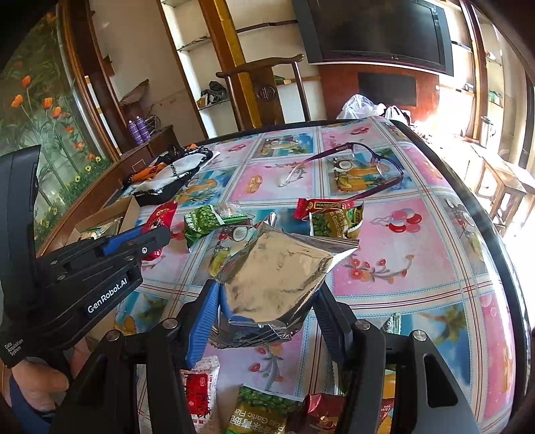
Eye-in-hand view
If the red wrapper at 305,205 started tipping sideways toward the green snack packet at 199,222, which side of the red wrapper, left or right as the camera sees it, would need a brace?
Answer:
left
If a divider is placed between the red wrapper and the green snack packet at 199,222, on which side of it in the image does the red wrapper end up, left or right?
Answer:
right
